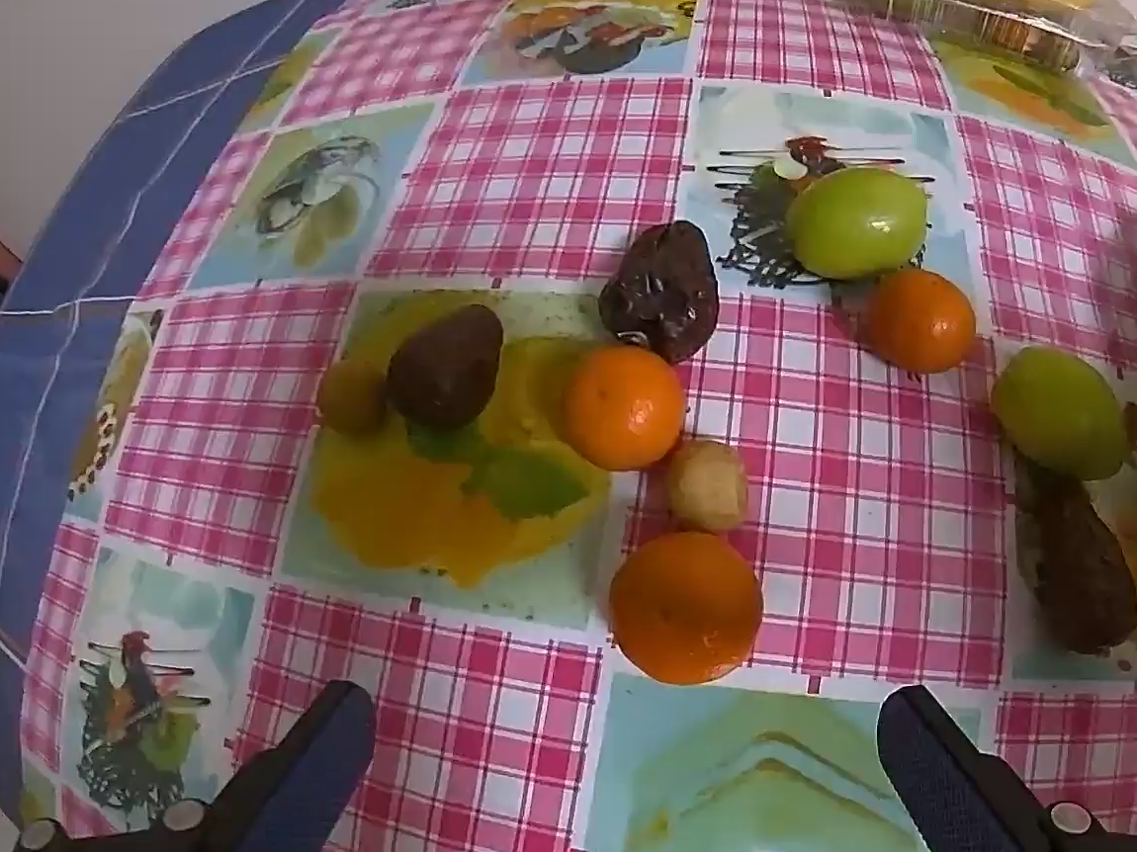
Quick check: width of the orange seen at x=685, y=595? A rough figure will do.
4 cm.
